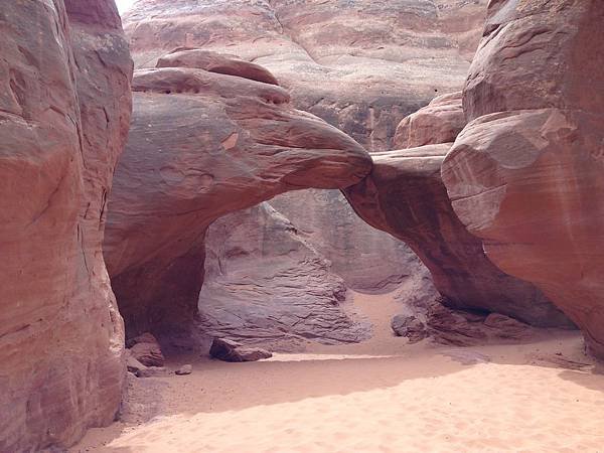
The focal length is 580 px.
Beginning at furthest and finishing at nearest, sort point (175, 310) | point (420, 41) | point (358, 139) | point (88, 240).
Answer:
point (420, 41)
point (358, 139)
point (175, 310)
point (88, 240)

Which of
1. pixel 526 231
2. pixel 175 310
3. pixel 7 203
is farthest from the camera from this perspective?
pixel 175 310

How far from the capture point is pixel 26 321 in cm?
404

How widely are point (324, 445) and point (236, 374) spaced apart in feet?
12.2

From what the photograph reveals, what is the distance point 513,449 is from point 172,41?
2279 cm

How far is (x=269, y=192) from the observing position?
9.57m

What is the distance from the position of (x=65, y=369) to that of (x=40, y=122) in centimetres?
195

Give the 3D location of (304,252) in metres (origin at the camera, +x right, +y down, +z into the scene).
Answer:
(0.06, 0.63, 14.35)

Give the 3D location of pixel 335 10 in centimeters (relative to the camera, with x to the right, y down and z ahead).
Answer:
(142, -911, 2455)

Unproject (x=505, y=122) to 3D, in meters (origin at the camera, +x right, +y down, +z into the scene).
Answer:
(2.25, -1.15, 6.43)

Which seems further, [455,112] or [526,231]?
[455,112]

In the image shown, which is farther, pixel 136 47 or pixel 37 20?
pixel 136 47

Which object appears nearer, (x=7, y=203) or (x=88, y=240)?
(x=7, y=203)

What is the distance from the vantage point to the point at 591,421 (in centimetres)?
490

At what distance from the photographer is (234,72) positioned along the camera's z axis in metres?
9.93

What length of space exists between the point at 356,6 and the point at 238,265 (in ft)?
49.7

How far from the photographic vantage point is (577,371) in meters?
6.81

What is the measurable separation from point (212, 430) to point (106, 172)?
2.77 meters

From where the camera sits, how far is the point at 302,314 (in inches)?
507

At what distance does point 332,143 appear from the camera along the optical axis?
9.86 metres

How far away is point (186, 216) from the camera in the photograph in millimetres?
9055

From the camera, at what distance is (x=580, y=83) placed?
6316 mm

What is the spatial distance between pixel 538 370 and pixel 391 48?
59.2 feet
